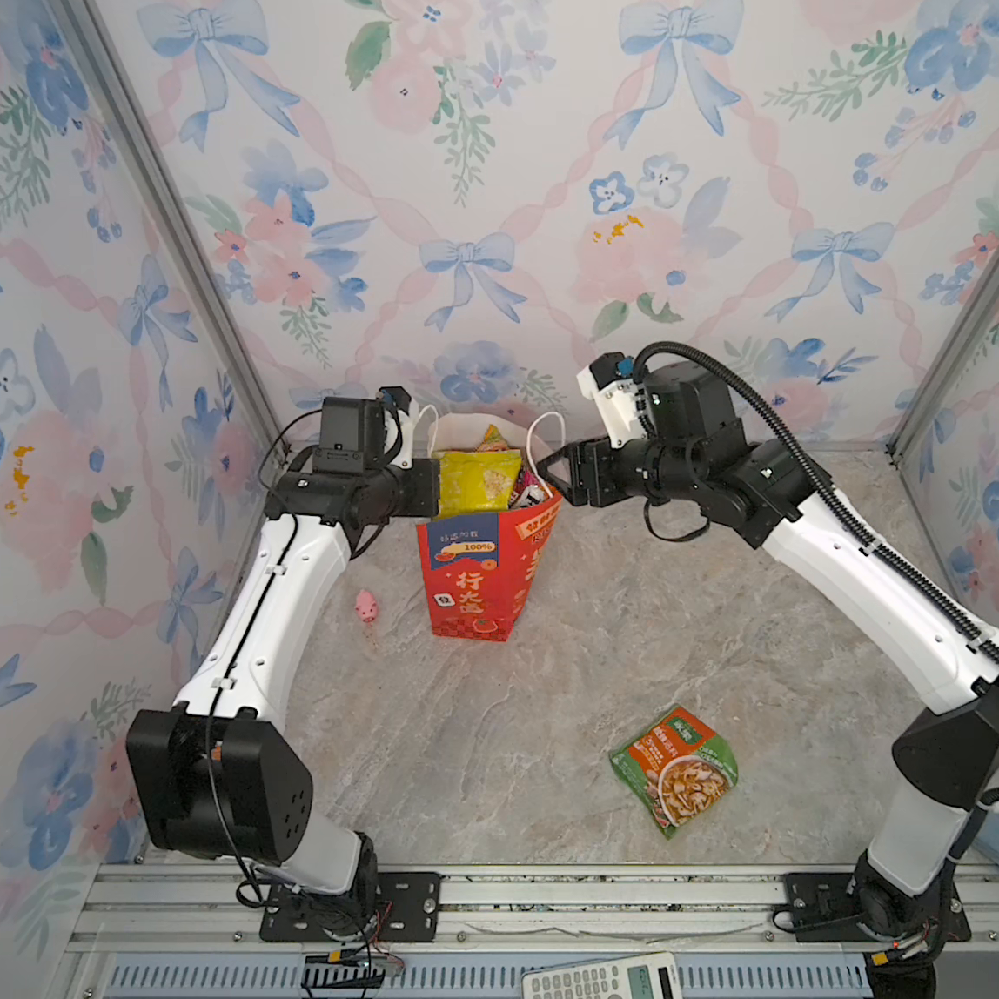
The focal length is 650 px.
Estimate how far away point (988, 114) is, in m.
0.829
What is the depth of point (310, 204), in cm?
92.1
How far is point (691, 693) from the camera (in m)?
0.929
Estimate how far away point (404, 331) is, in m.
1.084
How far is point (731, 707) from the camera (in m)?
0.915
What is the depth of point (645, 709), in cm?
91.4
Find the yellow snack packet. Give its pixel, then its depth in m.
(471, 482), 0.865 m
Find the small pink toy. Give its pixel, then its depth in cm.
(366, 606), 98.7 cm
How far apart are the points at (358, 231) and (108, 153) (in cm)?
30.5
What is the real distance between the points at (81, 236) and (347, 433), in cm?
47.9
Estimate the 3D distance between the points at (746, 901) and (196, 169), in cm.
116.9
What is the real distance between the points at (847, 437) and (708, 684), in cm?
61.8
